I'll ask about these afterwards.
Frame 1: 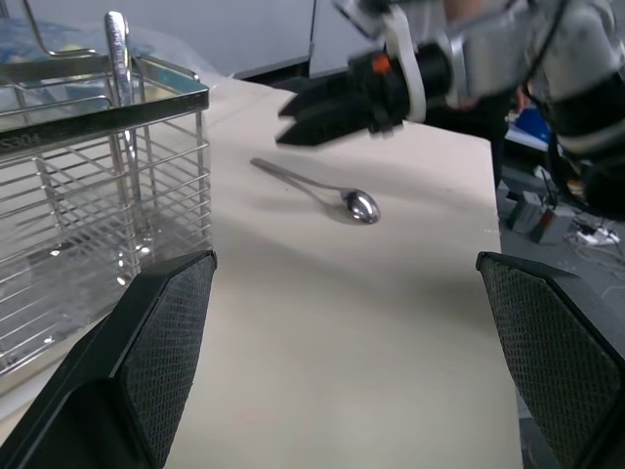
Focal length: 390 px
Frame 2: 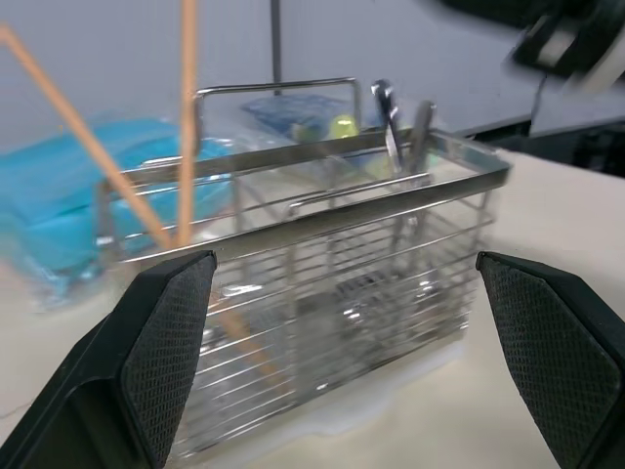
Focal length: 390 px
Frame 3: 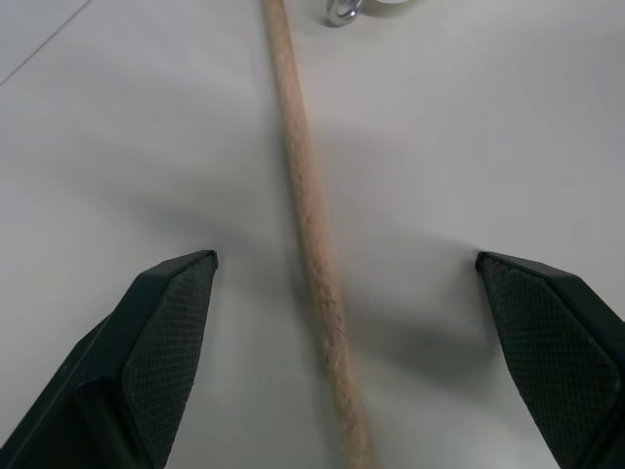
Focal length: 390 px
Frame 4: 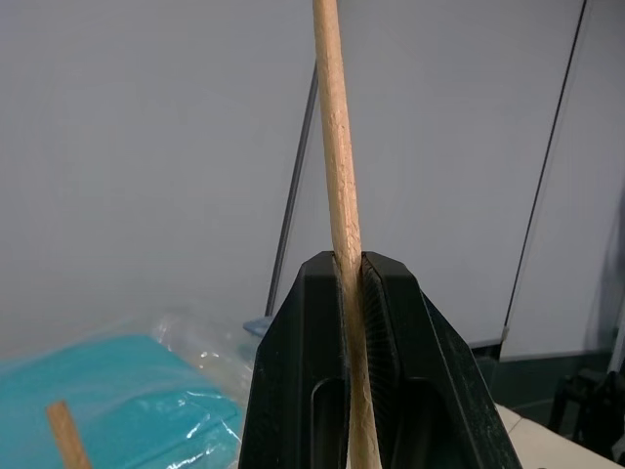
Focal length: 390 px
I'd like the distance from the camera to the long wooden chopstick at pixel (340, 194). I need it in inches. 3.8
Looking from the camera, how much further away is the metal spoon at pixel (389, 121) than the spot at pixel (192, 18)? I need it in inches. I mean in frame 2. 1.8
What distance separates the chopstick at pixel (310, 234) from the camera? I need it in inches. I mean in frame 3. 4.3
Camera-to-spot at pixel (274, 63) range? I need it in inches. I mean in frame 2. 36.0
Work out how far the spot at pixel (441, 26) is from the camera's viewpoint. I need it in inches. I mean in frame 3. 5.1
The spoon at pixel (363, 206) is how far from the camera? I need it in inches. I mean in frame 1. 15.1
